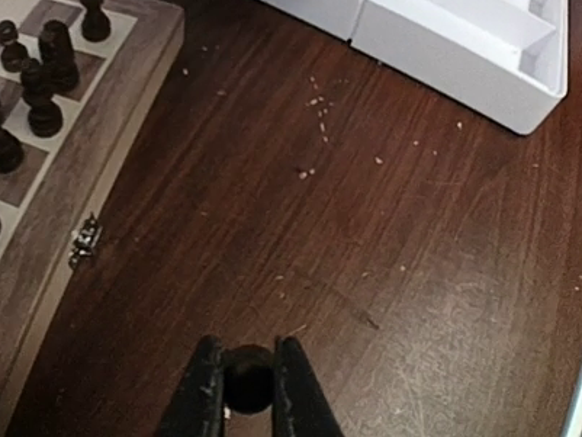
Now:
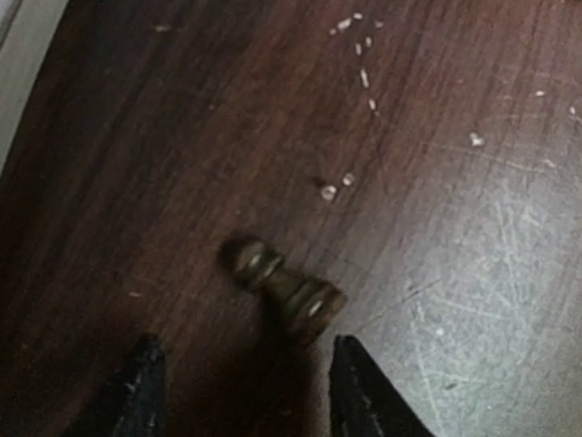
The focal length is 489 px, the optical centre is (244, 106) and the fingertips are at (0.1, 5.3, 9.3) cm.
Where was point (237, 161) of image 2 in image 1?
[256, 157]
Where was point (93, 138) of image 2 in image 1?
[184, 140]
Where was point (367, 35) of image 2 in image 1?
[325, 108]
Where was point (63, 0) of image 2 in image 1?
[167, 71]
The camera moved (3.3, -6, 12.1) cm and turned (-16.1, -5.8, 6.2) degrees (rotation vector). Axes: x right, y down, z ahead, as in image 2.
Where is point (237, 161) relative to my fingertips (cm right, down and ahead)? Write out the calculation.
In image 1: (256, 157)
Lens distortion: small
Without the rotation = (256, 157) rotated by (16.1, 5.8, -6.2) degrees = (304, 14)
Disparity in y = 14 - 161 = -147 px
Pixels from centre = 14 - 106 = -92 px
Depth = (focal length * move down - pixels from centre * move ahead) / disparity = (489 * (-6) - (-92) * 12.1) / (-147) = (-2934 - (-1113.2)) / (-147) = -1820.8 / (-147) = 12.4 cm
Right of the camera = (x - centre x) * depth / focal length = (237 - 244) * 12.4 / 489 = -0.2 cm
Down from the camera = (y - centre y) * depth / focal length = (161 - 106) * 12.4 / 489 = 1.4 cm
Offset = (right, down, depth) - fingertips = (-0.2, 1.4, 12.4) - (0.1, 5.3, 9.3) = (-0.3, -3.9, 3.1) cm
Between the fingers? no
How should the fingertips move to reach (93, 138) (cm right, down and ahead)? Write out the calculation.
In image 1: (184, 140)
Lens distortion: small
Without the rotation = (184, 140) rotated by (16.1, 5.8, -6.2) degrees = (230, 5)
Disparity in x = 230 - 93 = 137 px
Pixels from centre = 230 - 244 = -14 px
Depth = (focal length * move right - pixels from centre * move ahead) / disparity = (489 * 3.3 - (-14) * 12.1) / 137 = (1613.7 - (-169.4)) / 137 = 1783.1 / 137 = 13.0 cm
Right of the camera = (x - centre x) * depth / focal length = (93 - 244) * 13.0 / 489 = -4.0 cm
Down from the camera = (y - centre y) * depth / focal length = (138 - 106) * 13.0 / 489 = 0.9 cm
Offset = (right, down, depth) - fingertips = (-4.0, 0.9, 13.0) - (0.1, 5.3, 9.3) = (-4.1, -4.4, 3.7) cm
Between the fingers? no
